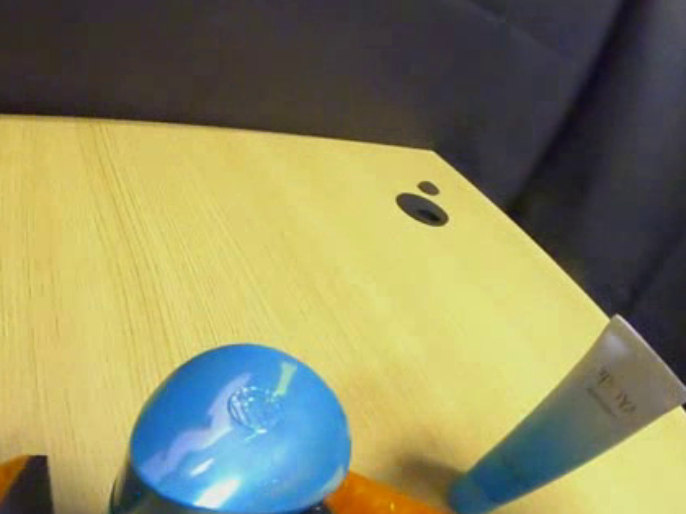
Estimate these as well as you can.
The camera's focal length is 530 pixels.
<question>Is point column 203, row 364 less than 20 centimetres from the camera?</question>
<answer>Yes.</answer>
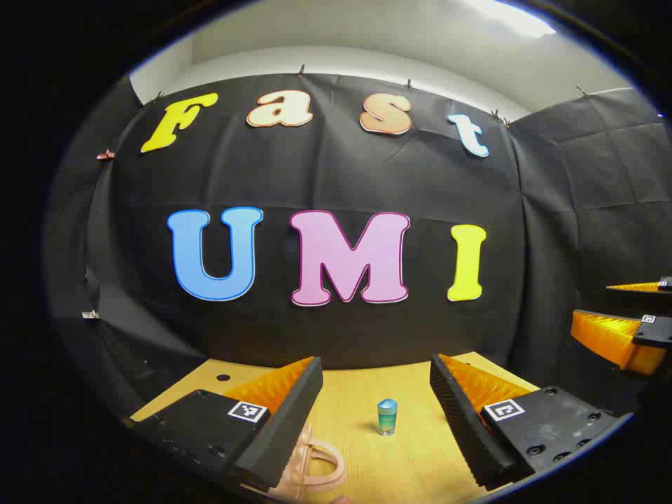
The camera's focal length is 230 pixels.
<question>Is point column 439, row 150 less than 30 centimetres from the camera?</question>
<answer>No.</answer>
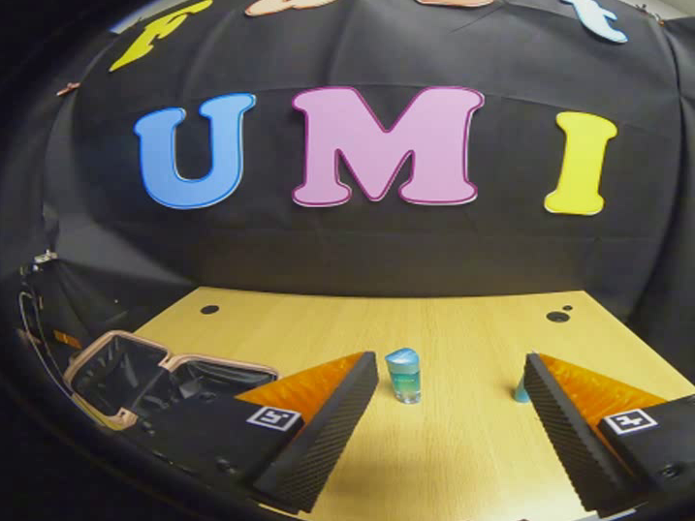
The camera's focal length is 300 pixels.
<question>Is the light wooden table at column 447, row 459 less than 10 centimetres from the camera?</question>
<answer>No.</answer>
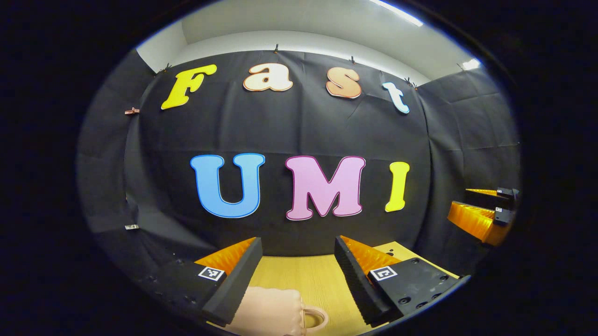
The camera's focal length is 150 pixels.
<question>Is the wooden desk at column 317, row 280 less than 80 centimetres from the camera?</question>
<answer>Yes.</answer>
